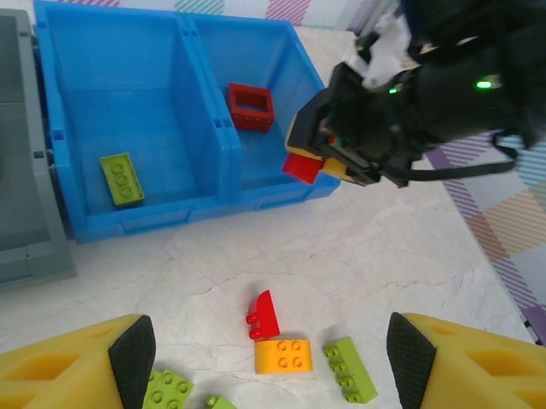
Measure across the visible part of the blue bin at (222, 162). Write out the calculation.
True size ≈ 30.8 cm
Edge pixels: (49, 123), (320, 79)
Size in the image = √((320 - 49)² + (123 - 79)²) = 275 px
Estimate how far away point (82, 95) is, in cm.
42.3
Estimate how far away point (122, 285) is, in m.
0.344
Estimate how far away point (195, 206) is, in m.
0.349
